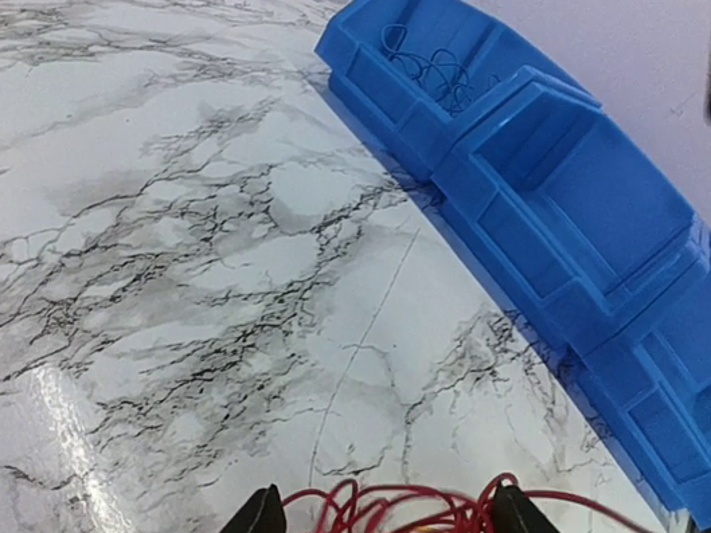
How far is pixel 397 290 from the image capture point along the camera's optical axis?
0.243 m

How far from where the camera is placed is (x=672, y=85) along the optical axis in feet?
1.460

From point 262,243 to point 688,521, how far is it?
0.350 m

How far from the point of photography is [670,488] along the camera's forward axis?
8.34 inches

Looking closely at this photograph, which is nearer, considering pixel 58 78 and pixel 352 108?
pixel 58 78

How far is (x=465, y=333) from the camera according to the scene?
0.247m

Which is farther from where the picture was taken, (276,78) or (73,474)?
(276,78)

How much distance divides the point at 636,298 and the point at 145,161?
0.910 ft

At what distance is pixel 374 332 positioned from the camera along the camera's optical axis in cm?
21.5

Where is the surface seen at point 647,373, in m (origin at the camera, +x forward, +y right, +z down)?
(0.217, 0.166, 0.061)

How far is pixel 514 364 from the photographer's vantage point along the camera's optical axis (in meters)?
0.250

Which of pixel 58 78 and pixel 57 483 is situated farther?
pixel 58 78

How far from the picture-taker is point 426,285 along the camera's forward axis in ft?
0.844

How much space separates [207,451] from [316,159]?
19.7 cm

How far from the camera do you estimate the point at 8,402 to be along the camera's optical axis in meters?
0.116

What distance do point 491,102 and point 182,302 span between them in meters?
0.217

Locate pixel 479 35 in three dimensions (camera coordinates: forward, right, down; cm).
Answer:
(42.7, 12.8, -24.6)
